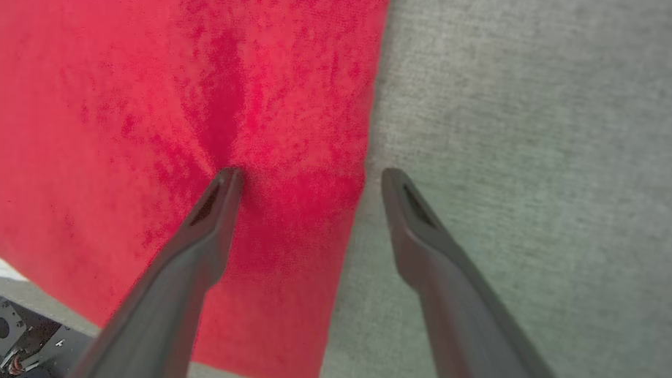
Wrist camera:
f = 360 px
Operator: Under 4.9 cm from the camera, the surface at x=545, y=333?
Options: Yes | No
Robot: No
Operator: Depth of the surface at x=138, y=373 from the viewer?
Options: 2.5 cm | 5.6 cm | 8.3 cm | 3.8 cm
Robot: 5.6 cm
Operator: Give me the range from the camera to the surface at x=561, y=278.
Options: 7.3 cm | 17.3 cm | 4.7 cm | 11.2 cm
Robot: 11.2 cm
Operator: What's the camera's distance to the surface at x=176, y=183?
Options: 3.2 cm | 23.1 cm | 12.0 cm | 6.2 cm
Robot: 12.0 cm
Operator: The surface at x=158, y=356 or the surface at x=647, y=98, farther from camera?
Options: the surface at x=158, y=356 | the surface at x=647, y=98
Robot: the surface at x=647, y=98
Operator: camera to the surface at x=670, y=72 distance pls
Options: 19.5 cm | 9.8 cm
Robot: 9.8 cm
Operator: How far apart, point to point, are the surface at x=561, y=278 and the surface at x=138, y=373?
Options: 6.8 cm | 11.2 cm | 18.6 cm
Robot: 11.2 cm
